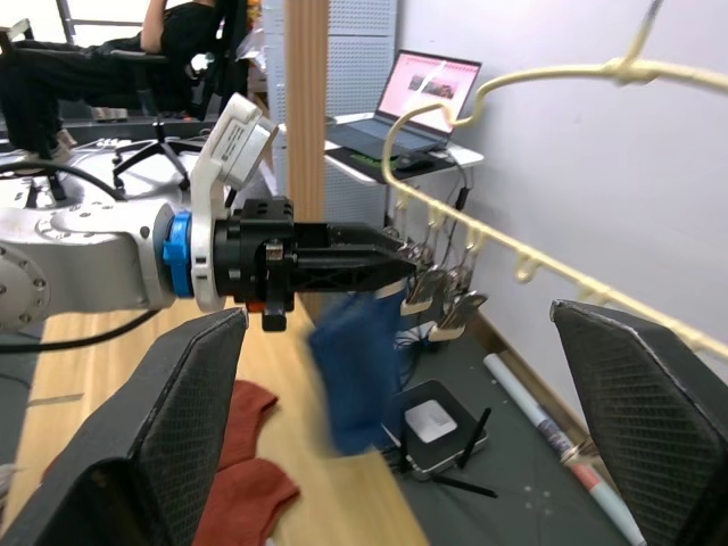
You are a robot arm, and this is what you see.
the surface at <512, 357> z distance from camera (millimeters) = 1408
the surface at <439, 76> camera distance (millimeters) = 1330
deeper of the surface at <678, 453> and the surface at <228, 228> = surface at <228, 228>
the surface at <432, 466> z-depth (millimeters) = 1066
